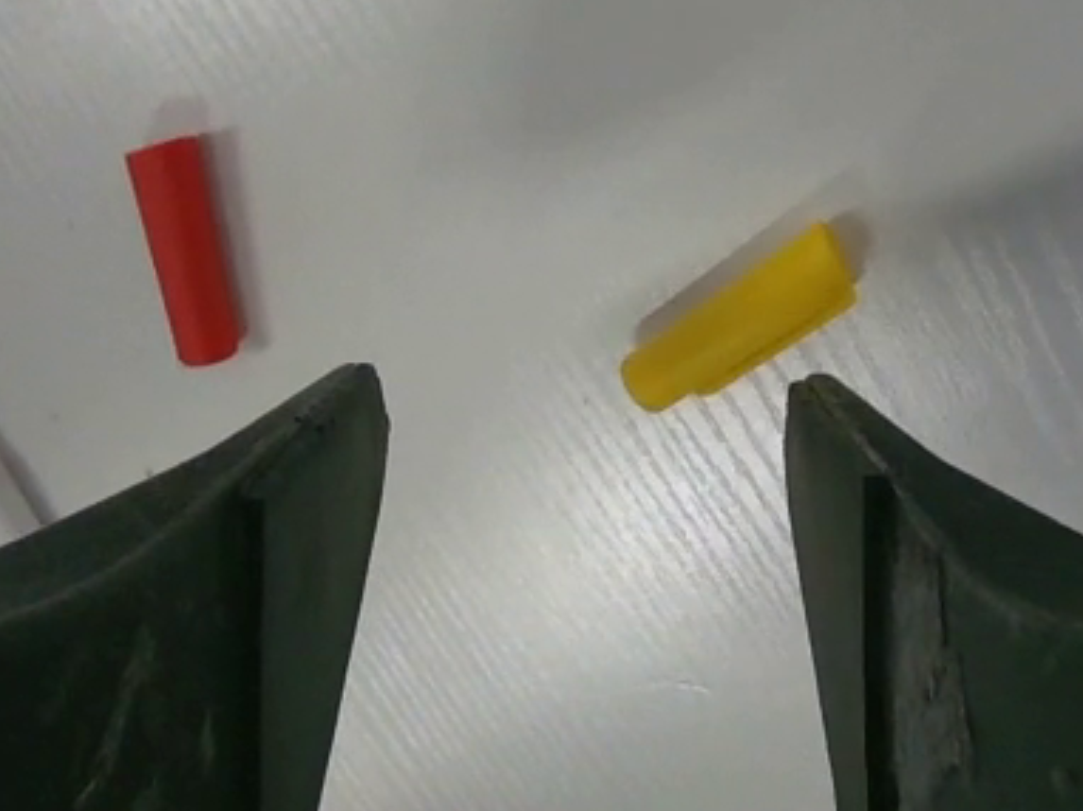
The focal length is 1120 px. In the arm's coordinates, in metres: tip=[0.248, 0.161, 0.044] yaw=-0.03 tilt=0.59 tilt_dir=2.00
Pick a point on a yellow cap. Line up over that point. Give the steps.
Yellow cap: at (798, 284)
Spot straight below the gripper: (672, 289)
Error right in the picture ≈ 0.022 m
Error up in the picture ≈ 0.007 m
Picture right, in the arm's axes = (cos(yaw), sin(yaw)) = (cos(-0.03), sin(-0.03)) = (1.000, -0.030)
Picture up, in the arm's axes = (-sin(yaw), cos(yaw)) = (0.030, 1.000)
Move = error right × picture right + error up × picture up = 0.022 × (1.000, -0.030) + 0.007 × (0.030, 1.000) = (0.022, 0.006) m
Target = tip + move = (0.248, 0.161) + (0.022, 0.006) = (0.270, 0.167) m
Length of the move = √(0.022² + 0.006²) = 0.023 m
Lined up to begin with (within 0.02 m)? 0.023 ≥ 0.02, so no
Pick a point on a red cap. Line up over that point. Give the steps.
Red cap: at (168, 171)
Spot straight below the gripper: (672, 289)
Error right in the picture ≈ -0.086 m
Error up in the picture ≈ 0.015 m
Picture right, in the arm's axes = (cos(yaw), sin(yaw)) = (cos(-0.03), sin(-0.03)) = (1.000, -0.030)
Picture up, in the arm's axes = (-sin(yaw), cos(yaw)) = (0.030, 1.000)
Move = error right × picture right + error up × picture up = -0.086 × (1.000, -0.030) + 0.015 × (0.030, 1.000) = (-0.086, 0.018) m
Target = tip + move = (0.248, 0.161) + (-0.086, 0.018) = (0.162, 0.179) m
Length of the move = √((-0.086)² + 0.018²) = 0.088 m
Lined up to begin with (within 0.02 m)? 0.088 ≥ 0.02, so no
